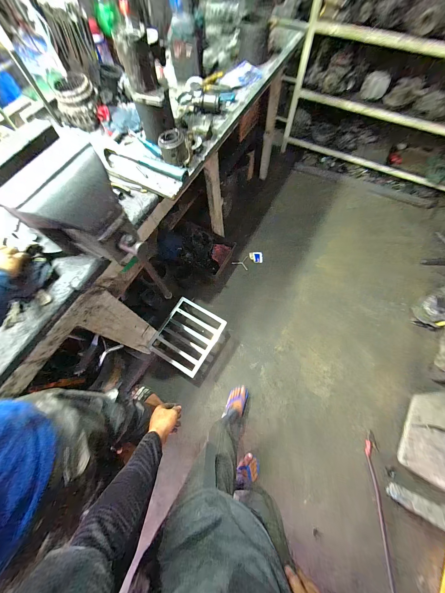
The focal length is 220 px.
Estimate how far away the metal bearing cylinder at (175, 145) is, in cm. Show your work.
Endpoints: (174, 128), (174, 166)
Physical span ≈ 12.3 cm
Span in the image = 166 − 128 = 38 px
Distance from the camera = focal length × physical span ÷ span in the image = 220 × 12.3 ÷ 38 = 71.2 cm
